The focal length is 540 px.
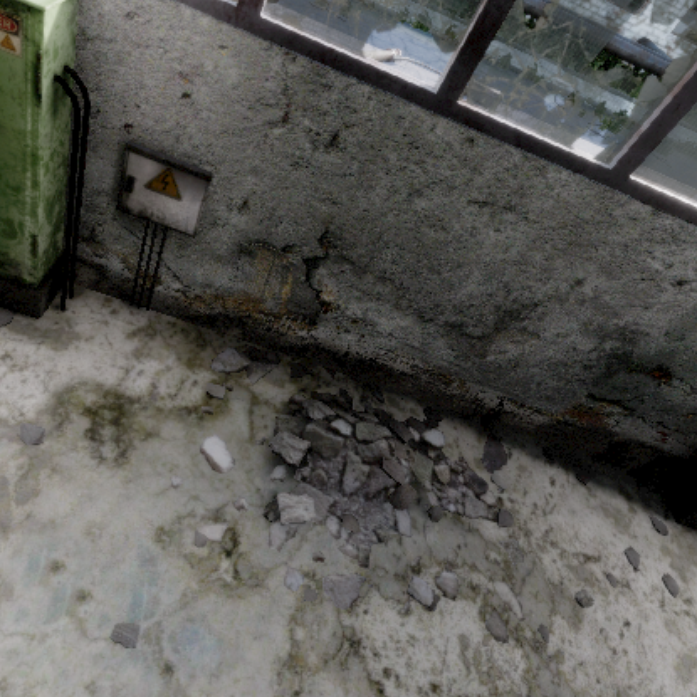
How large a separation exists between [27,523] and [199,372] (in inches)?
66.9

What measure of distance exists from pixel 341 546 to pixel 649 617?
9.30 feet

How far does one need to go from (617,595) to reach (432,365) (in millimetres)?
2467

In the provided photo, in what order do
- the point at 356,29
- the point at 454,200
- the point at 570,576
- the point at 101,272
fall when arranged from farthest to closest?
the point at 356,29, the point at 570,576, the point at 101,272, the point at 454,200

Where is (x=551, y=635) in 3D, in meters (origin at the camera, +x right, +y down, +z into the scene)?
(1.53, 2.18, 4.48)

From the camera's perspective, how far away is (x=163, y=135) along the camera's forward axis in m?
3.53

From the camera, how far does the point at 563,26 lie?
1969 cm

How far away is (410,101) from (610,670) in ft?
14.7

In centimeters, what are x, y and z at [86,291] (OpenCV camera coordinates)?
(-235, -52, 460)

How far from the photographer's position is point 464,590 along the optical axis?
14.4 feet

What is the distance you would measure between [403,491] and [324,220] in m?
2.30

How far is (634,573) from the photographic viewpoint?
525 cm

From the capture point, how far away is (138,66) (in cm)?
320

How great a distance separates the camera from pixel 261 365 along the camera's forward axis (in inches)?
193

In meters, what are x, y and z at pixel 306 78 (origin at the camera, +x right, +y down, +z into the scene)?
(-0.27, -1.70, 3.23)

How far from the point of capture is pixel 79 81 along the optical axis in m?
3.11

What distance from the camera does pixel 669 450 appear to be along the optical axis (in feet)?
19.3

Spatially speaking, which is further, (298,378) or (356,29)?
(356,29)

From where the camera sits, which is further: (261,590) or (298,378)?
(298,378)

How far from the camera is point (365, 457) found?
14.8 ft

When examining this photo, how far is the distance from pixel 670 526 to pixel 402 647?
11.3ft

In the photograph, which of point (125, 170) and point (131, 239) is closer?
point (125, 170)

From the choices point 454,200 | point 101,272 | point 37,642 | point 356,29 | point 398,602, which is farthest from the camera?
point 356,29
